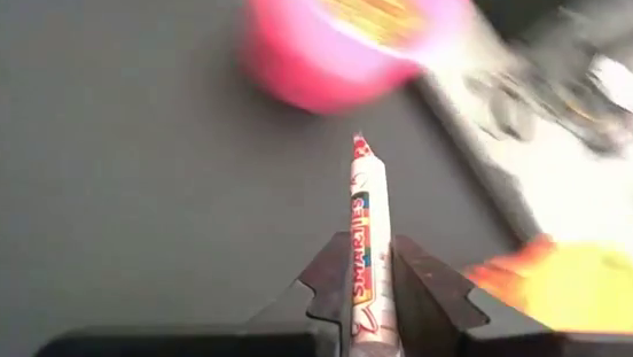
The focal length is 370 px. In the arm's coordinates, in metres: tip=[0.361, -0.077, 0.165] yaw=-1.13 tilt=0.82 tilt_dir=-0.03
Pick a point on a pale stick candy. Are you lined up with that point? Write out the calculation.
Pale stick candy: pixel (365, 263)
Where the gripper would land if lowered straight down: (245, 289)
Gap right in the image: about -0.007 m, after correcting for the viewing angle (in raw pixels, the point is right of the landing spot)
Gap up in the image: about -0.006 m, after correcting for the viewing angle (in raw pixels, the point is above the landing spot)
Image right, in the arm's axes = (cos(yaw), sin(yaw)) = (cos(-1.13), sin(-1.13)) = (0.427, -0.904)
Image up, in the arm's axes = (-sin(yaw), cos(yaw)) = (0.904, 0.427)
Move = gap right * image right + gap up * image up = -0.007 * (0.427, -0.904) + (-0.006) * (0.904, 0.427) = (-0.008, 0.004) m
New position = tip + move = (0.361, -0.077) + (-0.008, 0.004) = (0.353, -0.073) m
Length of the move = sqrt((-0.008)^2 + 0.004^2) = 0.009 m
Lined up (within 0.02 m)? 0.009 < 0.02, so yes
